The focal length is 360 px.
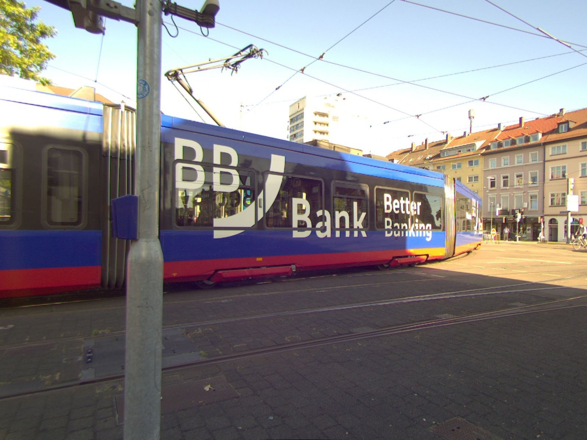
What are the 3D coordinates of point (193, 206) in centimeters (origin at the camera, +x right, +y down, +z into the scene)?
(-191, -25, 699)

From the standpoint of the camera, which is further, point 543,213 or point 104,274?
point 543,213

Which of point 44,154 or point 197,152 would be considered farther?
point 197,152

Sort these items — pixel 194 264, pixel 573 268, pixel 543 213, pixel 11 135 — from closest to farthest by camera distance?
pixel 11 135
pixel 194 264
pixel 573 268
pixel 543 213

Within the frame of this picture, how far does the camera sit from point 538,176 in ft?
179

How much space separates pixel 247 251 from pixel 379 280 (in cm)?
327

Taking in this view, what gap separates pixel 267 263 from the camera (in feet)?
26.8

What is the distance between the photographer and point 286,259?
27.9 feet

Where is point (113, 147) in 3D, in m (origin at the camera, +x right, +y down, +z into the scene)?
(-3.00, -1.16, 6.13)

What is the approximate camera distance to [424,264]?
1217 cm

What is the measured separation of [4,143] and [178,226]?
2.80 metres

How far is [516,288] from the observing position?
8.00 m

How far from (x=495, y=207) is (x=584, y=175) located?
13.2 metres

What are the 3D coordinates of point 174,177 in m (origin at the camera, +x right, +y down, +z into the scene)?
(-2.26, -0.78, 6.94)

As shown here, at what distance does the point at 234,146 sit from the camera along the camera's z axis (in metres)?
7.64

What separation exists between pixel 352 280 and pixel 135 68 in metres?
7.70

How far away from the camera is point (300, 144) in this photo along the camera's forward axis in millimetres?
8801

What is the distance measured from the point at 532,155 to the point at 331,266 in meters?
58.3

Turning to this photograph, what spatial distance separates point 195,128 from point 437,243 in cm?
954

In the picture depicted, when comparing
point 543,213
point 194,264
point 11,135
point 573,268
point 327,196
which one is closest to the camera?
point 11,135

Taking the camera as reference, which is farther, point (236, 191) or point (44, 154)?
point (236, 191)

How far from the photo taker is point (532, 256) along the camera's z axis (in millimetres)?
15800

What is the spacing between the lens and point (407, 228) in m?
11.6
